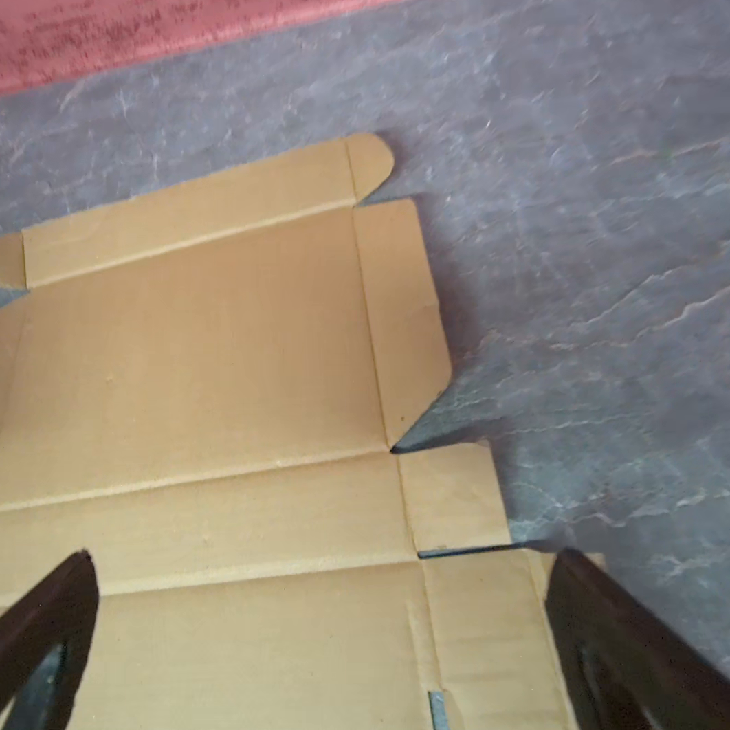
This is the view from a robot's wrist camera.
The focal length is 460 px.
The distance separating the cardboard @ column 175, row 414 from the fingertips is 22.3cm.
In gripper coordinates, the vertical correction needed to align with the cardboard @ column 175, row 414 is 9.7cm down.
